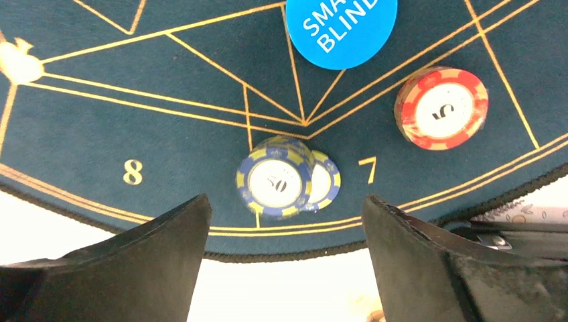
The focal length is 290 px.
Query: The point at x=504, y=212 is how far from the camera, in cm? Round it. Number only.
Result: 18
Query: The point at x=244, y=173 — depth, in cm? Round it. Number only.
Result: 15
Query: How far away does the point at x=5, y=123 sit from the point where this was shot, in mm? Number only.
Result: 168
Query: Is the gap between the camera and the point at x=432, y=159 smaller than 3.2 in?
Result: No.
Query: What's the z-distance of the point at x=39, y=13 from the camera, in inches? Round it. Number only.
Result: 6
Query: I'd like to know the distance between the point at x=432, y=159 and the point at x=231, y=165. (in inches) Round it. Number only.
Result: 5
